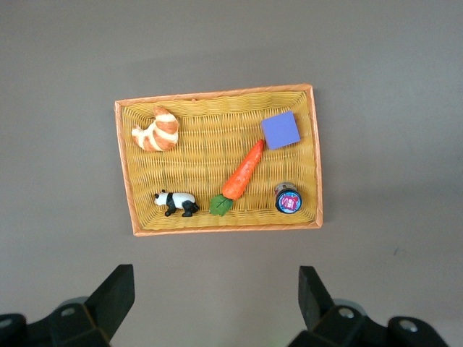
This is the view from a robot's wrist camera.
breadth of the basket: 0.282 meters
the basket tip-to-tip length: 0.399 meters
